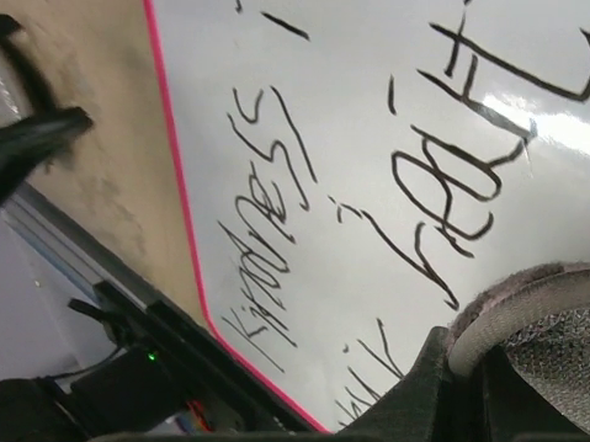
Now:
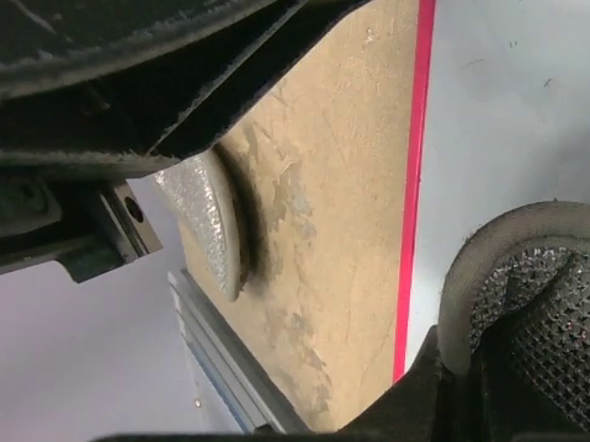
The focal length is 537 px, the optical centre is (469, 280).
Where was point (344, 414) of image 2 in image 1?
[157, 252]
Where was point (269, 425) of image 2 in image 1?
[105, 281]
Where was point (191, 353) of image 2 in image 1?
[19, 237]
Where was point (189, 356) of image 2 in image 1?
[17, 241]
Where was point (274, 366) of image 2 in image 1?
[98, 229]
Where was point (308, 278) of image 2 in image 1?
[105, 148]
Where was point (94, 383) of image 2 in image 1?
out of view
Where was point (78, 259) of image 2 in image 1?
moved
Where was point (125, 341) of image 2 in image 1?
out of view
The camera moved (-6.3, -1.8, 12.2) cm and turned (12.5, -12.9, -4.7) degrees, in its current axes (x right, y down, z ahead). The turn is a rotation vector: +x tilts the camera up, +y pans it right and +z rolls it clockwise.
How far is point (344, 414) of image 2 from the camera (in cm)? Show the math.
Match in image 1: (157, 252)
Lens distortion: small
Corrected for the turn = (157, 252) rotated by (-12.5, 12.9, 4.7) degrees = (299, 349)
Shift in y = 349 - 414 = -65 px
Pixels from centre = 349 - 280 = 69 px
Depth = (focal length * move down - pixels from centre * move ahead) / shift = (537 * (-1.8) - 69 * 12.2) / (-65) = (-966.6 - 841.8) / (-65) = -1808.4 / (-65) = 27.8 cm
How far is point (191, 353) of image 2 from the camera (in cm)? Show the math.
Match in image 1: (19, 237)
Lens distortion: too large to triangulate
Estimated depth ~ 51.6 cm
